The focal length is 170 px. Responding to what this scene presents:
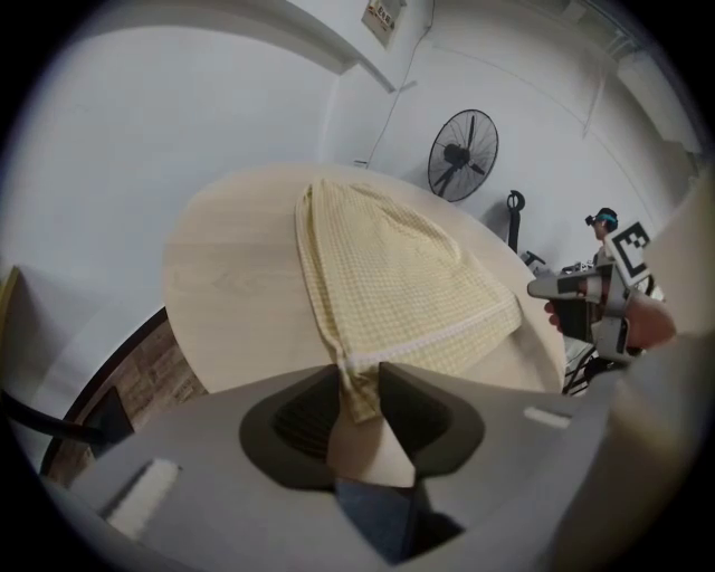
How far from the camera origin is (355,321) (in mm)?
133

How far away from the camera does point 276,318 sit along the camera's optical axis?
0.388 ft

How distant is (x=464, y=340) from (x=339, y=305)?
12.6cm

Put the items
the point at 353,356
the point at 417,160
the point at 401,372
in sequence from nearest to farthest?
the point at 401,372, the point at 353,356, the point at 417,160

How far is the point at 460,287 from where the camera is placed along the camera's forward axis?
0.666 feet

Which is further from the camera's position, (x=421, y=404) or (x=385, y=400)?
(x=385, y=400)

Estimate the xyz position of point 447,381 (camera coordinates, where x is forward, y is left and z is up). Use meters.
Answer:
(0.066, -0.040, -0.045)

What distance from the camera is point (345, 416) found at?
0.09 metres

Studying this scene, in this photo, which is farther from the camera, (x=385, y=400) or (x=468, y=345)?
(x=468, y=345)

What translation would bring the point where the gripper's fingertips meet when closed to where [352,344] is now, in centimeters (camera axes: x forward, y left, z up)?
(0.7, 1.5, 0.9)

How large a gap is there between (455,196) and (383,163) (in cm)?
79.7

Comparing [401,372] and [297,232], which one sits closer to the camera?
[401,372]

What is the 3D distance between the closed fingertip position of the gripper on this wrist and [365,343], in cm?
1.5

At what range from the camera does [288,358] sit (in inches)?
4.02

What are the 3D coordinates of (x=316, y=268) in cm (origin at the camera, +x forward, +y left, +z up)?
(16.2, 4.4, 1.5)

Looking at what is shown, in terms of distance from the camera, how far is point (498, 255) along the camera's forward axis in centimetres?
39.4

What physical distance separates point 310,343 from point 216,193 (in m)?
0.33

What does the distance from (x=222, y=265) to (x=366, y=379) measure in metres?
0.17

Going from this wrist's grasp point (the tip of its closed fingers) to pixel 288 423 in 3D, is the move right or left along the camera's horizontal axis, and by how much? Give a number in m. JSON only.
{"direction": "left", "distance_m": 0.038}

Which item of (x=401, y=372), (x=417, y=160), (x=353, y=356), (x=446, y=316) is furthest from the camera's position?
(x=417, y=160)

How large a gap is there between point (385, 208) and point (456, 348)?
10.07 inches

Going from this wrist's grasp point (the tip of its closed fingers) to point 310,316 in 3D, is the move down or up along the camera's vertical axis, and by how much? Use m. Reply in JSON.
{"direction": "up", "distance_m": 0.027}

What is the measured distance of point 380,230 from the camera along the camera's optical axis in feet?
0.80

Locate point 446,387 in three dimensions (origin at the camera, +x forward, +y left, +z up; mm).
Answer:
(62, -37, -45)

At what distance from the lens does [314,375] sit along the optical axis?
8.4 cm

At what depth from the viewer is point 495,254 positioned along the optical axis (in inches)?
15.20

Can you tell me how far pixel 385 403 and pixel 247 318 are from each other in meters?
0.11
